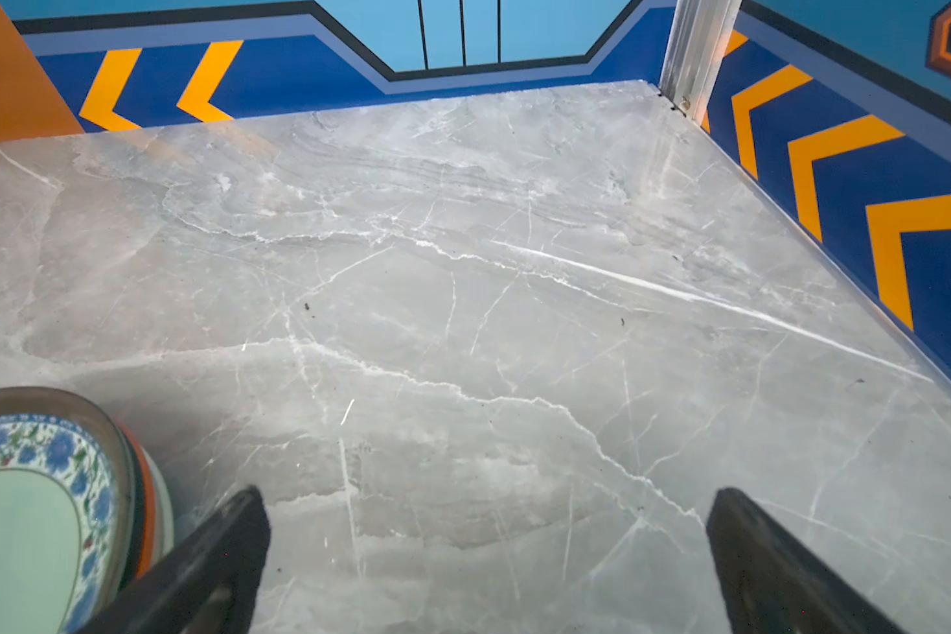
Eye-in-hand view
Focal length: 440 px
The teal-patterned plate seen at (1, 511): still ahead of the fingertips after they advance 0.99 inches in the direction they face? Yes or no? yes
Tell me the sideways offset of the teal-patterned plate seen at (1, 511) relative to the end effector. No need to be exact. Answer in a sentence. To be in line with the teal-patterned plate seen at (1, 511), the fingertips should slide 16 centimetres to the left.
